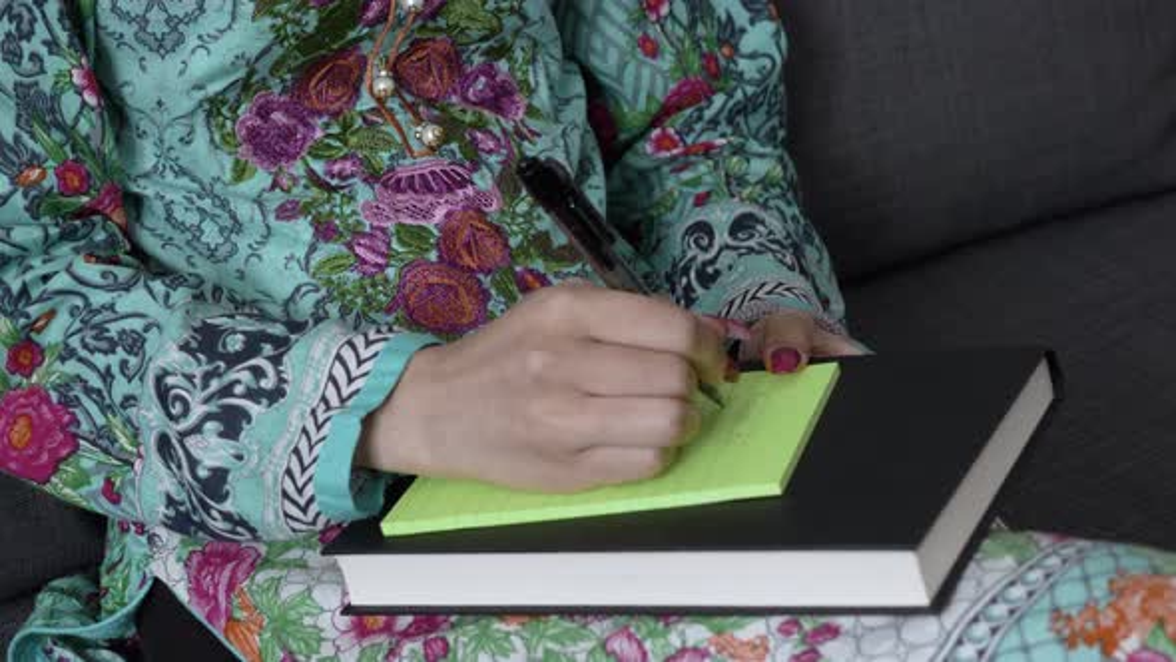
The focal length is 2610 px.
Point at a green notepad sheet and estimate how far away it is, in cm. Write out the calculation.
Position in the image: (692, 479)
Edges: (385, 535), (820, 415)
Size in pixels = sqrt((820 - 385)**2 + (535 - 415)**2) = 451 px
Physical size ~ 17.1 cm
Depth = focal length * physical size / size in pixels = 2610 * 17.1 / 451 = 99.0 cm
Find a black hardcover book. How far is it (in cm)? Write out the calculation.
Position in the image: (762, 551)
Edges: (355, 611), (1055, 401)
Size in pixels = sqrt((1055 - 355)**2 + (611 - 401)**2) = 731 px
Physical size ~ 26.7 cm
Depth = focal length * physical size / size in pixels = 2610 * 26.7 / 731 = 95.3 cm
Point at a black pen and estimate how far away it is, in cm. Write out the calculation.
Position in the image: (585, 230)
Edges: (529, 158), (722, 405)
Size in pixels = sqrt((722 - 529)**2 + (405 - 158)**2) = 313 px
Physical size ~ 13.0 cm
Depth = focal length * physical size / size in pixels = 2610 * 13.0 / 313 = 108.4 cm
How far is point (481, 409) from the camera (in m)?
1.007
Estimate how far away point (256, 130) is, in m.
1.166
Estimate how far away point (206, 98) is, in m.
1.153
